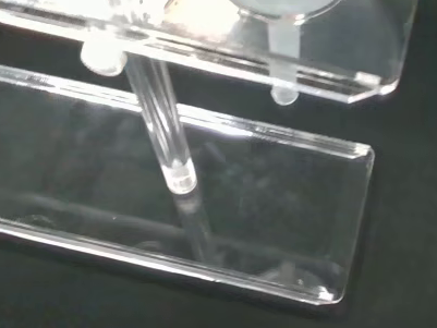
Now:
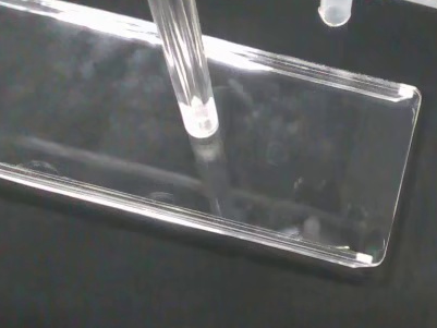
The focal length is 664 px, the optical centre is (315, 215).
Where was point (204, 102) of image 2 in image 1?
[183, 164]
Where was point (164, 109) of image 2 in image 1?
[149, 169]
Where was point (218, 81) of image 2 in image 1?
[197, 143]
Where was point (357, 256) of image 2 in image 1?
[320, 295]
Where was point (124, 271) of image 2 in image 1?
[115, 313]
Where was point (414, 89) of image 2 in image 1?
[368, 148]
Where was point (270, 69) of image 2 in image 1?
[242, 132]
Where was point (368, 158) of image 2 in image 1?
[329, 207]
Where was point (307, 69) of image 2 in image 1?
[275, 131]
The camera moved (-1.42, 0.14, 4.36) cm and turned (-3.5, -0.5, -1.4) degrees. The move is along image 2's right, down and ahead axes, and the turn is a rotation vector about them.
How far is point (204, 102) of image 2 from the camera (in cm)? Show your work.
In image 1: (183, 164)
Lens distortion: small
Corrected for the turn = (183, 164) rotated by (3.5, 0.5, 1.4) degrees = (190, 120)
Disparity in y = 120 - 102 = 18 px
Pixels from centre = 120 - 215 = -95 px
Depth = (focal length · move down - pixels from centre · move ahead) / disparity = (664 · 0.14 - (-95) · 4.36) / 18 = (92.96 - (-414.2)) / 18 = 507.16 / 18 = 28.2 cm
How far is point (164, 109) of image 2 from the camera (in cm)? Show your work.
In image 1: (149, 169)
Lens distortion: small
Corrected for the turn = (149, 169) rotated by (3.5, 0.5, 1.4) degrees = (156, 124)
Disparity in y = 124 - 109 = 15 px
Pixels from centre = 124 - 215 = -91 px
Depth = (focal length · move down - pixels from centre · move ahead) / disparity = (664 · 0.14 - (-91) · 4.36) / 15 = (92.96 - (-396.76)) / 15 = 489.72 / 15 = 32.6 cm
